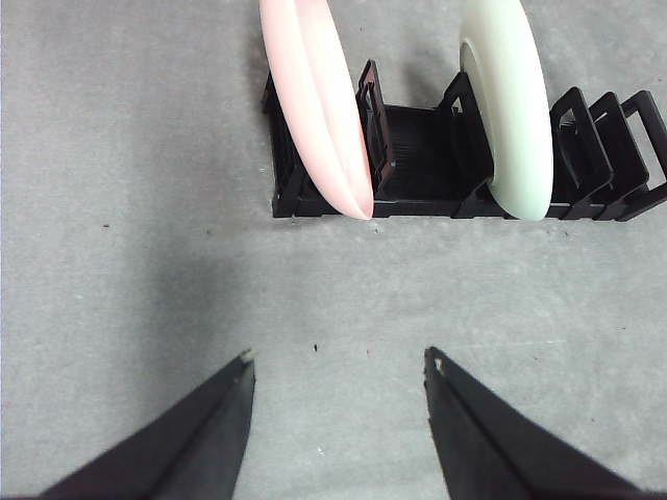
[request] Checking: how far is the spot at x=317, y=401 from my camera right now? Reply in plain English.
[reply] The spot at x=317, y=401 has a depth from the camera of 35 cm.
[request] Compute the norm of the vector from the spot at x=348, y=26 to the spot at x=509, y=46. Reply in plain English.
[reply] The Euclidean distance from the spot at x=348, y=26 to the spot at x=509, y=46 measures 25 cm.
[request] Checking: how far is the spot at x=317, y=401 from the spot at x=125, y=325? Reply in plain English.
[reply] The distance from the spot at x=317, y=401 to the spot at x=125, y=325 is 15 cm.
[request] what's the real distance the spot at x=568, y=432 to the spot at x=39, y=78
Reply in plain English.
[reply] From the spot at x=568, y=432 to the spot at x=39, y=78 it is 53 cm.
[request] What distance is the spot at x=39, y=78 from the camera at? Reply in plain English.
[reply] The distance from the camera to the spot at x=39, y=78 comes out to 38 cm.
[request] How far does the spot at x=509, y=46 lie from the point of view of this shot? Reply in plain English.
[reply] The spot at x=509, y=46 sits 31 cm from the camera.
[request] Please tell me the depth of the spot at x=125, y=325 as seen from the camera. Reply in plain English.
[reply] The spot at x=125, y=325 sits 33 cm from the camera.
